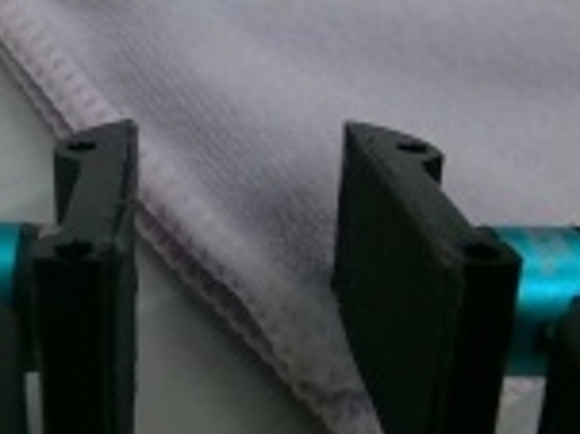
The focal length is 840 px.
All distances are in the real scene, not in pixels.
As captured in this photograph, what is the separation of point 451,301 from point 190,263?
0.158ft

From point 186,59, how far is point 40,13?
25 mm

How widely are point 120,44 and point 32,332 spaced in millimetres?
71

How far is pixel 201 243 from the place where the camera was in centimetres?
10.9

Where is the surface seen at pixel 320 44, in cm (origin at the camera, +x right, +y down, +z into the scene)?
(0.5, -3.0, 14.5)

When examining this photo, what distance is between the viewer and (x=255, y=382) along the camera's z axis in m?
0.12

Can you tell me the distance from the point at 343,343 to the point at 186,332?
24mm

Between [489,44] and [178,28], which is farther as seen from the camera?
[489,44]

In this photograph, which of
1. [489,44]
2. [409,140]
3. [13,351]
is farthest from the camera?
[489,44]

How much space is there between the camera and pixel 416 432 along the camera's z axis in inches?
3.16

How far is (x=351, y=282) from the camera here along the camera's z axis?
0.322ft

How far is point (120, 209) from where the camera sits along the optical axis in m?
0.08

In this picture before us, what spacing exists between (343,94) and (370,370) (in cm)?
5.7

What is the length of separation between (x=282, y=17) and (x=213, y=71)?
0.088ft

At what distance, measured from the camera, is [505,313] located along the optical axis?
0.08m

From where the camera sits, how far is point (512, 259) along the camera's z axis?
0.250ft

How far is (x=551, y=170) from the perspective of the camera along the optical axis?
14.4 centimetres

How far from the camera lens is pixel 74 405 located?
0.07 metres

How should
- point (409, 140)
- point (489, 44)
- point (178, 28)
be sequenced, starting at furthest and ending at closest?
point (489, 44), point (178, 28), point (409, 140)

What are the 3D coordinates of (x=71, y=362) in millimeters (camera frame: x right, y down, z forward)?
(-19, 13, 71)

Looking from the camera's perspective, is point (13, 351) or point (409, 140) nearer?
point (13, 351)

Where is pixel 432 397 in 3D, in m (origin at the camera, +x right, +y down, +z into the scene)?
(0.012, 0.016, 0.078)

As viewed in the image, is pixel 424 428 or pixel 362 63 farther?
pixel 362 63
